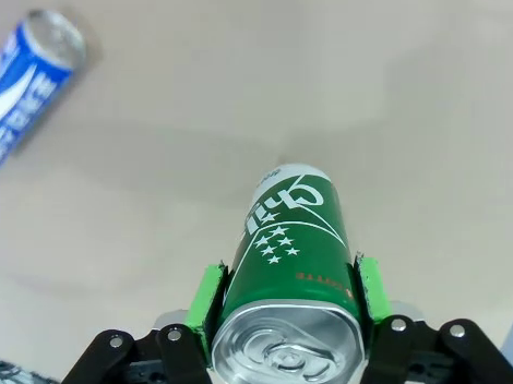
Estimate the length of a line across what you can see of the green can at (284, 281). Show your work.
Real size ~ 3.9 cm
Edge pixels: (230, 281), (354, 281)
Size in pixels = 354 - 230 = 124 px
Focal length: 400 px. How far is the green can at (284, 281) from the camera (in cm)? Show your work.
Distance = focal length * real size / size in pixels = 400 * 3.9 / 124 = 12.6 cm
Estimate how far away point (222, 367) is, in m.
0.107
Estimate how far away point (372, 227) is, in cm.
27.2
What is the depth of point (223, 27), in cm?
23.5
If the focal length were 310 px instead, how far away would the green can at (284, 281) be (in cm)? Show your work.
Distance = focal length * real size / size in pixels = 310 * 3.9 / 124 = 9.8 cm
